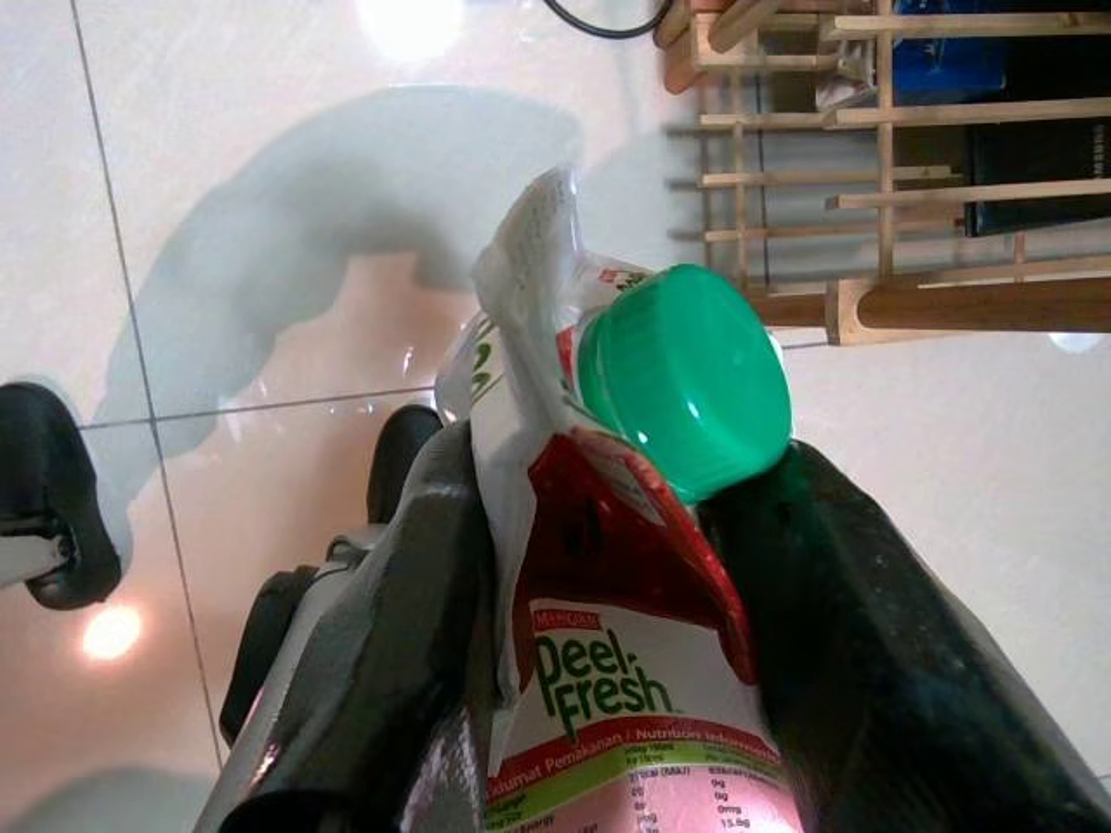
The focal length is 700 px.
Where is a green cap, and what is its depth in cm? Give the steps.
Pixel: (681, 372)
Edge pixels: (617, 298), (767, 470)
Size in pixels = √((767 - 617)² + (470 - 298)²) = 228 px
Real size ≈ 2.5 cm
Distance from the camera = focal length × real size / size in pixels = 700 × 2.5 / 228 = 7.7 cm
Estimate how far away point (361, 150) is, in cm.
59.3
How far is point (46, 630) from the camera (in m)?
0.610
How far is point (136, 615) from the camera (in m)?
0.619
